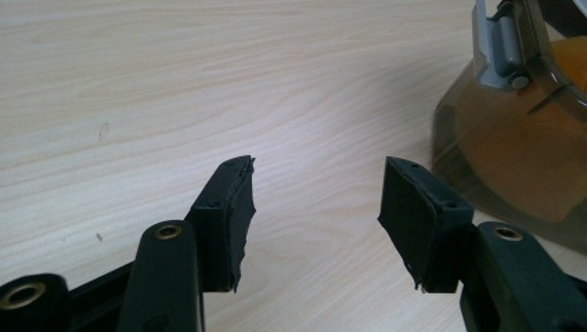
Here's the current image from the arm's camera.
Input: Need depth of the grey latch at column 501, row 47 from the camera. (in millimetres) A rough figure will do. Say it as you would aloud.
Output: two hundred five millimetres
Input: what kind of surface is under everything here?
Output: light wood-grain tabletop
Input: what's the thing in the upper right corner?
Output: It's a clear container with a grey latch and something orange showing through it.
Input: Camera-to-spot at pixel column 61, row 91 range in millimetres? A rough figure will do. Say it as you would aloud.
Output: two hundred thirty-one millimetres
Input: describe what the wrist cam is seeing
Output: Two black gripper fingers reach in from the bottom of the frame, open with nothing between them. Off to the right is a see-through container with something orange showing through it and a grey clip on top, partly cut off by the frame. The rest of the view is mostly bare pale wood grain.
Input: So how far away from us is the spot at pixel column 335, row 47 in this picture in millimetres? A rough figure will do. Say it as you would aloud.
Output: three hundred forty millimetres
